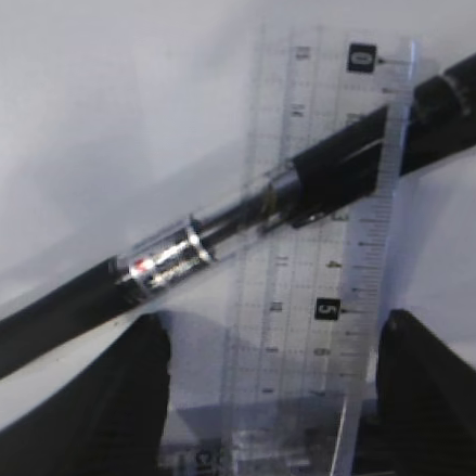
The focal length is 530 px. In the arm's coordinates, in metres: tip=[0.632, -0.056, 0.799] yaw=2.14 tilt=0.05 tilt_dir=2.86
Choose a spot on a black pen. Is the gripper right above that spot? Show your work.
Black pen: at (460, 103)
Going straight down, the gripper lands at: (270, 327)
Gap right in the picture ≈ 0.036 m
Gap up in the picture ≈ 0.051 m
Picture right, in the arm's axes = (cos(yaw), sin(yaw)) = (cos(2.14), sin(2.14)) = (-0.539, 0.842)
Picture up, in the arm's axes = (-sin(yaw), cos(yaw)) = (-0.842, -0.539)
Move = gap right × picture right + gap up × picture up = 0.036 × (-0.539, 0.842) + 0.051 × (-0.842, -0.539) = (-0.062, 0.003) m
Target = tip + move = (0.632, -0.056) + (-0.062, 0.003) = (0.570, -0.053) m
Length of the move = √((-0.062)² + 0.003²) = 0.062 m
Lined up (within 0.02 m)? 0.062 ≥ 0.02, so no
